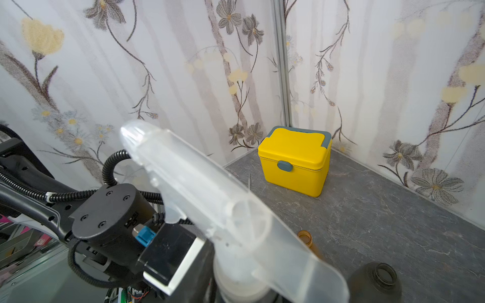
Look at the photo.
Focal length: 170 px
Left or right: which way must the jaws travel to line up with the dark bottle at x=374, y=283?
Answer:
right
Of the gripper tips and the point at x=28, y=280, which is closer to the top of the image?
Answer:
the gripper tips
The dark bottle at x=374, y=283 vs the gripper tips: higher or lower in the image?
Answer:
lower
